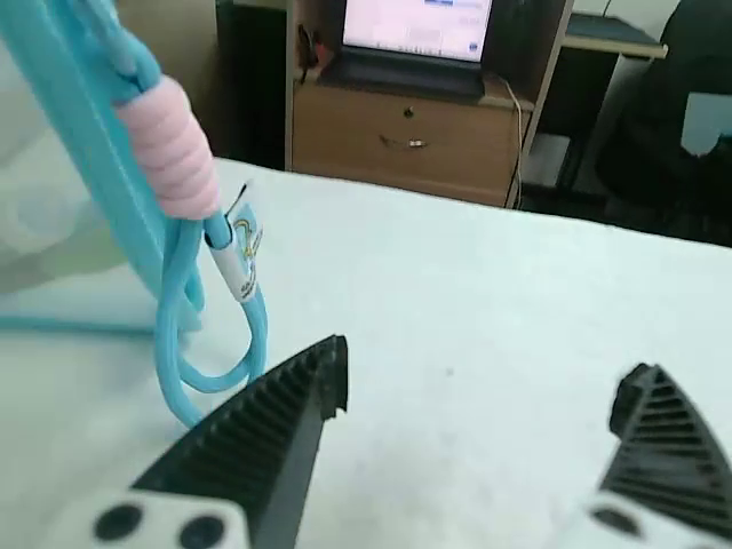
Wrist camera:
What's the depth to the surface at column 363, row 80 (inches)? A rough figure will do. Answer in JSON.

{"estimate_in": 45}

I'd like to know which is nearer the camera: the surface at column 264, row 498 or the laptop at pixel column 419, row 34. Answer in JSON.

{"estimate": "surface at column 264, row 498"}

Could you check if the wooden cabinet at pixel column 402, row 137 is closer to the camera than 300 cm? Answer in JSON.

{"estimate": true}

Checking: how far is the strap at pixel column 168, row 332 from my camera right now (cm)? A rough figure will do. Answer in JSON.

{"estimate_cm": 16}

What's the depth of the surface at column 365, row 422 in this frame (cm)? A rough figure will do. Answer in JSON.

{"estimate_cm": 21}

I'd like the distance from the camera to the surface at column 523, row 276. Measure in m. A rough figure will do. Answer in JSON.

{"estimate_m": 0.30}

